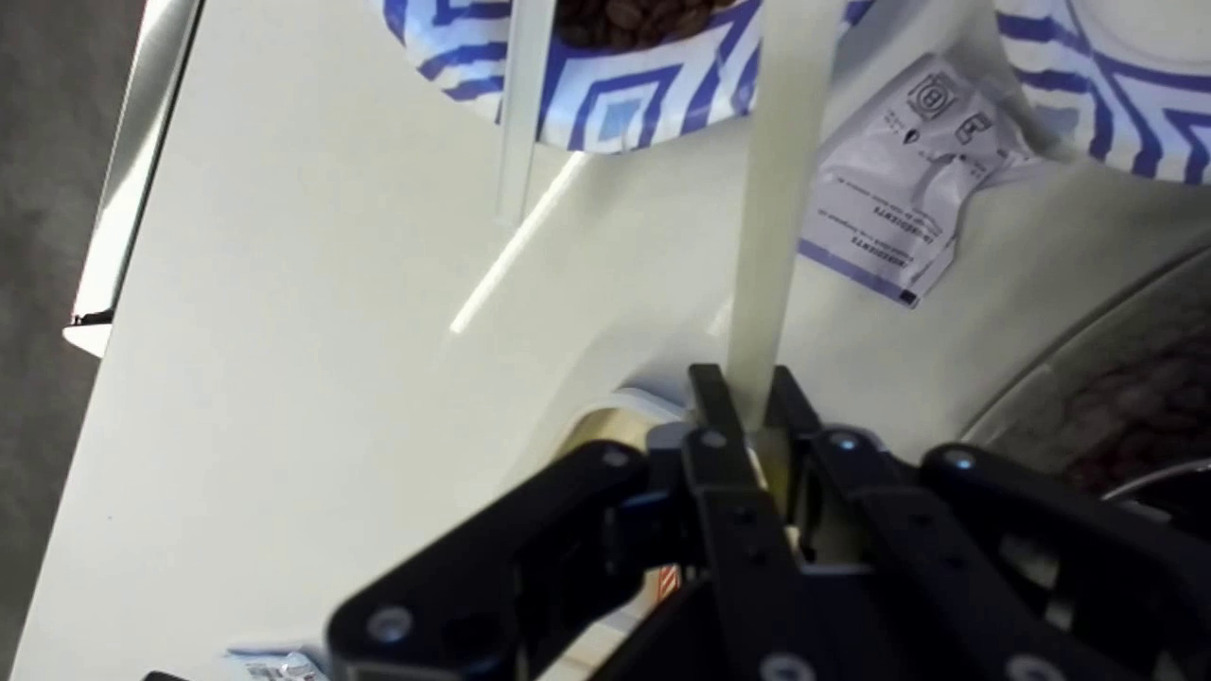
I'd like to know the width of the torn wrapper located at (900, 179).
a. 2.8 inches
b. 0.7 inches
c. 1.4 inches
d. 0.4 inches
-> a
